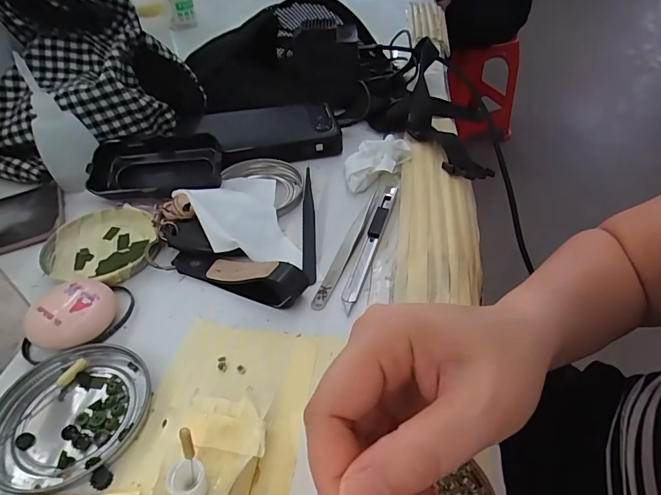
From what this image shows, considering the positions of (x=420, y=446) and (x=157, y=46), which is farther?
(x=157, y=46)

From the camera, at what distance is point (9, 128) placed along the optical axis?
0.389m

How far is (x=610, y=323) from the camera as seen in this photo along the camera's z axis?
0.262 m

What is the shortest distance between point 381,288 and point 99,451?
0.616ft

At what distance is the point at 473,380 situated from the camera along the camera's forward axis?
14.9 centimetres

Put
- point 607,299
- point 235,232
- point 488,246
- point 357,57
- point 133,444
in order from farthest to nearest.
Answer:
point 488,246, point 357,57, point 235,232, point 607,299, point 133,444

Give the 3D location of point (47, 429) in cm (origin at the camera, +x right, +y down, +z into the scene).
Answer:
(-19.2, 12.5, 30.4)

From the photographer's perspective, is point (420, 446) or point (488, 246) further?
point (488, 246)

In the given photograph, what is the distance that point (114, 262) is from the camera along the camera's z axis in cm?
33.0

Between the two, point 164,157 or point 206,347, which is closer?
point 206,347

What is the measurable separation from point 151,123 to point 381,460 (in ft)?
1.235

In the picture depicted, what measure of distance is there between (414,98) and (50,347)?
0.396 metres

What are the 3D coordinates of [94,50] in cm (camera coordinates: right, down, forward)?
(-21.7, -18.3, 40.7)

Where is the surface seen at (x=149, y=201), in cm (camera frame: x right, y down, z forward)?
(-15.2, -3.9, 36.7)

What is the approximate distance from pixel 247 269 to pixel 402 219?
0.426ft

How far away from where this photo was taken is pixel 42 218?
1.166 feet

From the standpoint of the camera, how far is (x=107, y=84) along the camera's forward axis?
371mm

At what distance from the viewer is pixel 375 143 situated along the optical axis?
1.297ft

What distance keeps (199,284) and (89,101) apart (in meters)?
0.200

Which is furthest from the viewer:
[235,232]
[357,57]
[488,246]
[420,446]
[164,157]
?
[488,246]

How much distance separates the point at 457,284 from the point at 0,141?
1.338 feet

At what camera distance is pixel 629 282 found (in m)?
0.267

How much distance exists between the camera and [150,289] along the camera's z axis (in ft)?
1.004
